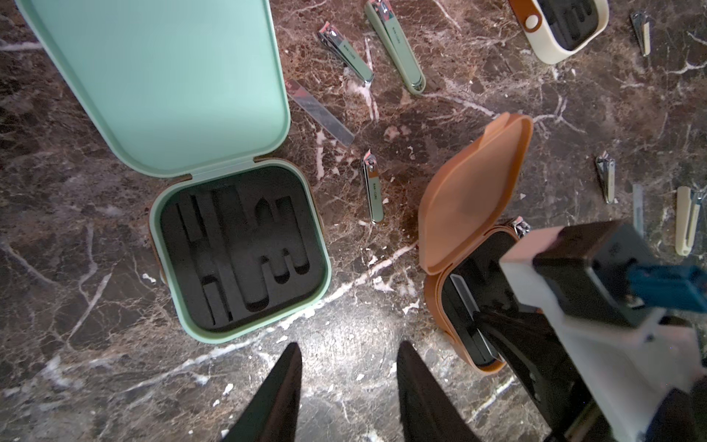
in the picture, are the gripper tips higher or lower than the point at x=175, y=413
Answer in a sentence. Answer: In the picture, the gripper tips appear higher than the point at x=175, y=413.
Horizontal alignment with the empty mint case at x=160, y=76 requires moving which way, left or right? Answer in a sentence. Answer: The lateral correction needed for the empty mint case at x=160, y=76 is to the left.
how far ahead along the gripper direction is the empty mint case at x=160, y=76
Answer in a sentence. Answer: Only counting the approach direction, the empty mint case at x=160, y=76 is forward of the fingertip plane by 3.7 inches.
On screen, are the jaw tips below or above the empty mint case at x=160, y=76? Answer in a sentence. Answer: The jaw tips appear below the empty mint case at x=160, y=76 in the 2D image.
